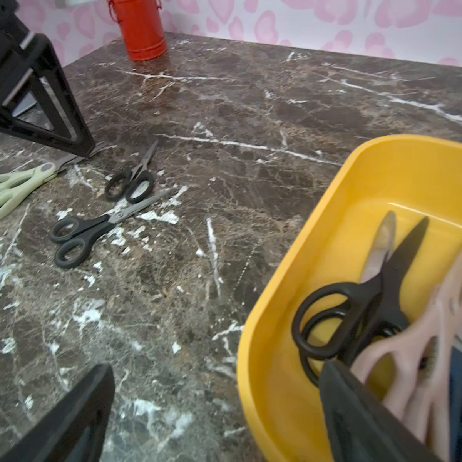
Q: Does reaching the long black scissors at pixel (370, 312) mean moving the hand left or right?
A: Right.
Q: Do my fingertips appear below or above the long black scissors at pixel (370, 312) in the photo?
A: Below.
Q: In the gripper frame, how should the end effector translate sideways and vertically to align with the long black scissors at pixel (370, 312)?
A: Right by 10.8 cm and down by 3.8 cm.
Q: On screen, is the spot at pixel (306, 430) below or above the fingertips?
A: Below.
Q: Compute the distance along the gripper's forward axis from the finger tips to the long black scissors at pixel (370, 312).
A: 7.5 cm.
